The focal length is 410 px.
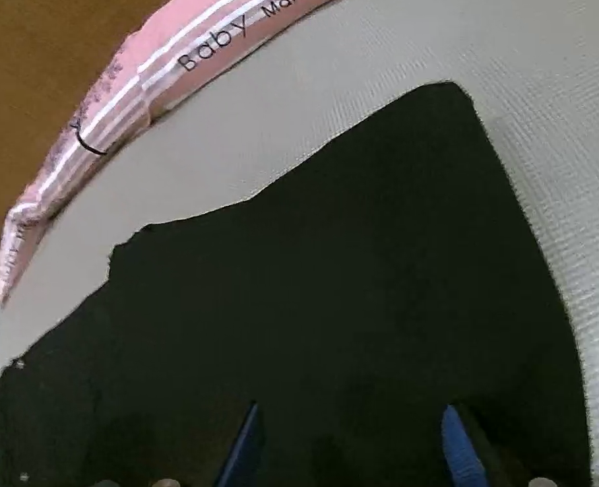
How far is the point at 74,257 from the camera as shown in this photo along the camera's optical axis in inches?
18.14

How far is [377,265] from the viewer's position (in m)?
0.15

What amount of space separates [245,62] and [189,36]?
0.246ft

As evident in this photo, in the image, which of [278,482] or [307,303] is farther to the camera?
[307,303]

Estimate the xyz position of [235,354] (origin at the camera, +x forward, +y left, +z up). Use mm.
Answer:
(177, 29, -49)

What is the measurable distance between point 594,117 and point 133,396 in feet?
0.98

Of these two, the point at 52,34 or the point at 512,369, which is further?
the point at 52,34

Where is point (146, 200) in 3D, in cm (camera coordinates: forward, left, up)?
(38.7, 15.2, 4.6)

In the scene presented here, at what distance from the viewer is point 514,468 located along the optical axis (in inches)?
2.71

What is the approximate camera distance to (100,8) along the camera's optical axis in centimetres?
52.6

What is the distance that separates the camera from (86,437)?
0.780 feet

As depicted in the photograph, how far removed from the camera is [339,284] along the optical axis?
0.16 m

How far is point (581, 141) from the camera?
15.4 centimetres

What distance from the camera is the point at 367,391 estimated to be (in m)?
0.13

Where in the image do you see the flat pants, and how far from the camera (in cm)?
(327, 286), 16.0 cm

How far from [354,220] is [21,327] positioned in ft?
1.90

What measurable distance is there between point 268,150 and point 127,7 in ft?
1.55

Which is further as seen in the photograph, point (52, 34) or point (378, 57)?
point (52, 34)
